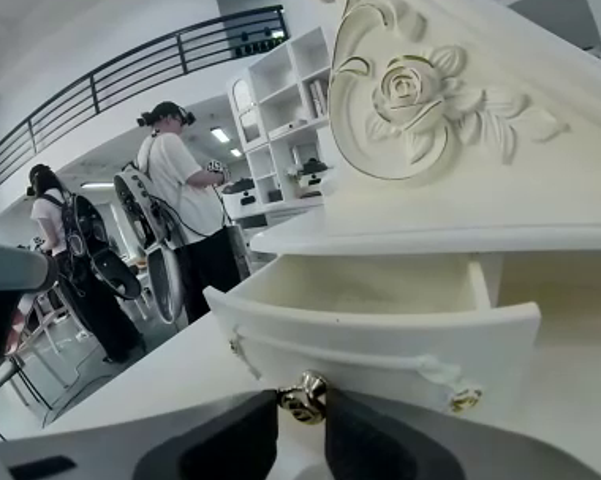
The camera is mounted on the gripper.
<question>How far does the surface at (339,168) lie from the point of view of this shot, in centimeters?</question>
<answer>Close to 25.9 centimeters.</answer>
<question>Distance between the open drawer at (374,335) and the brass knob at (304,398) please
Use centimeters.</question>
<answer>Around 4.2 centimeters.</answer>
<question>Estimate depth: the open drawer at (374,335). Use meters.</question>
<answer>It's 0.094 meters away.</answer>
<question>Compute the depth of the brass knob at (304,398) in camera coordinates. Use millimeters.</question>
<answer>Maybe 91 millimeters.</answer>
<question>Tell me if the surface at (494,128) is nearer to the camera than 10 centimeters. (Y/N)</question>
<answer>N</answer>
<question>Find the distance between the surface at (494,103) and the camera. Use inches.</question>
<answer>Roughly 6.3 inches.</answer>
